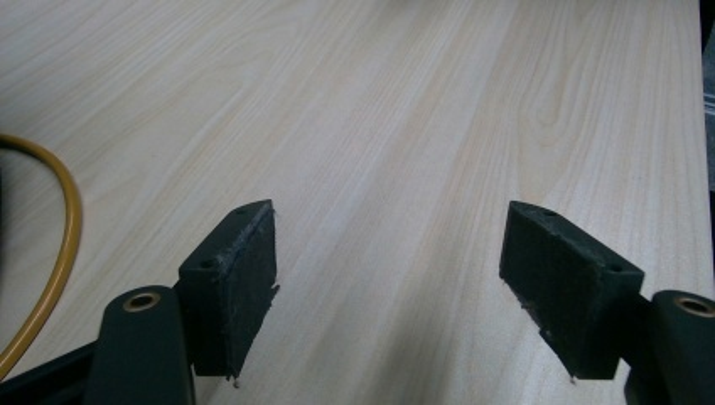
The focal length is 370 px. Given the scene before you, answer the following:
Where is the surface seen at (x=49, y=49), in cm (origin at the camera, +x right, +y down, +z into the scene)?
(-19.4, -9.6, 22.9)

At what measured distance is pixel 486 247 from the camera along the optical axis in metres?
0.149

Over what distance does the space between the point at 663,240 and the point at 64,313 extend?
238mm

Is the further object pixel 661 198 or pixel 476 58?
pixel 476 58

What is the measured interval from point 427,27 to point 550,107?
92 millimetres

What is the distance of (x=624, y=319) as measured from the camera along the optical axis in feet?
0.209

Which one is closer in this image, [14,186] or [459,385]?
[459,385]

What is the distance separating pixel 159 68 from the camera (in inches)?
8.48

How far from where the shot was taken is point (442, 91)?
0.198 m

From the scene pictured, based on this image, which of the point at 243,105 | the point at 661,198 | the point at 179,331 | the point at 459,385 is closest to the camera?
the point at 179,331

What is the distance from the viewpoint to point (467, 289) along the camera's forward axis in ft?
0.457

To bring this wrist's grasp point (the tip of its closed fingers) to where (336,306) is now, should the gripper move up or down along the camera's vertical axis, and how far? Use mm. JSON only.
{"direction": "down", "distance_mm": 31}

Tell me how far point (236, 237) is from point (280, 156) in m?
0.101

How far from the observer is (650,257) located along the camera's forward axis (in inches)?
5.68

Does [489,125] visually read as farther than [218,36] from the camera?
No

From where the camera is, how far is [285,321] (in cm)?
13.5

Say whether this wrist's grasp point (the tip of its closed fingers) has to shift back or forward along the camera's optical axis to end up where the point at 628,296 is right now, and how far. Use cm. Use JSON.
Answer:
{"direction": "back", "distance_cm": 5.1}

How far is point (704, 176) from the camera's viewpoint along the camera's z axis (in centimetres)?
16.4

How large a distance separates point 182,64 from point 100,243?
0.118 metres

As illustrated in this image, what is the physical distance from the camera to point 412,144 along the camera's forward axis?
17.9cm

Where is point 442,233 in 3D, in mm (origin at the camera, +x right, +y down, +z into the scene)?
(35, 13, 152)

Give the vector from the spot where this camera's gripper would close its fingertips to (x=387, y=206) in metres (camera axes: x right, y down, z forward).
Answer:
(0.003, -0.006, 0.047)

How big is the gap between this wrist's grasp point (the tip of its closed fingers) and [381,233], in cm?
4.0

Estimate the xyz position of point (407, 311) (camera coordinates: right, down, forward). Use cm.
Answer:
(1.8, 4.0, 13.6)

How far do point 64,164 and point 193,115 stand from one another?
0.065 metres

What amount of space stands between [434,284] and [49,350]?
14.3cm

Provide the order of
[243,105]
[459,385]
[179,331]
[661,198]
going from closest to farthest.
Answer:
[179,331] → [459,385] → [661,198] → [243,105]
